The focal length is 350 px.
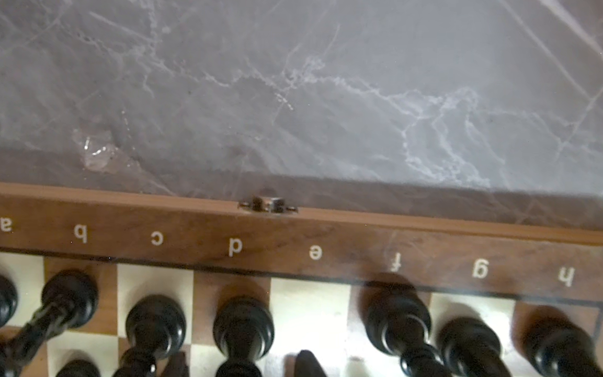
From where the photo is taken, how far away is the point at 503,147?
5.09 inches

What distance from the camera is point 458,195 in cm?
13.2

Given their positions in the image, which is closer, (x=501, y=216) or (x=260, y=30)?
(x=260, y=30)

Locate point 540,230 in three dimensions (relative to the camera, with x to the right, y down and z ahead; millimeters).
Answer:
(76, 12, 130)

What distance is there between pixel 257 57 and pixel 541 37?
8.9 cm

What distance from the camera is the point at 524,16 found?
0.120 metres

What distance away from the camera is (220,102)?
0.116 metres

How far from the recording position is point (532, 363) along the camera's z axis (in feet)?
0.419

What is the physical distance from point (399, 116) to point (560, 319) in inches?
3.04

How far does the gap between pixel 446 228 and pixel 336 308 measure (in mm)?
42

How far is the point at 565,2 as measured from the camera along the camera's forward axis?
0.121 m

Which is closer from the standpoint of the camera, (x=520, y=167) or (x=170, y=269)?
(x=170, y=269)

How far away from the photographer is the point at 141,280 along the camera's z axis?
0.363ft

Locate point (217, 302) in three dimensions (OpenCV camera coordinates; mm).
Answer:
(-29, 35, 115)

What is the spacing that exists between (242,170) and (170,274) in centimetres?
4.0

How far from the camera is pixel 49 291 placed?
0.102 metres

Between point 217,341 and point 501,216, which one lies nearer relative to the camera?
point 217,341

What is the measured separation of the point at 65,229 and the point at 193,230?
42mm

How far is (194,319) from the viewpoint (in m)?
0.116

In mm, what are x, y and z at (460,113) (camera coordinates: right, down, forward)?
(51, -23, 125)
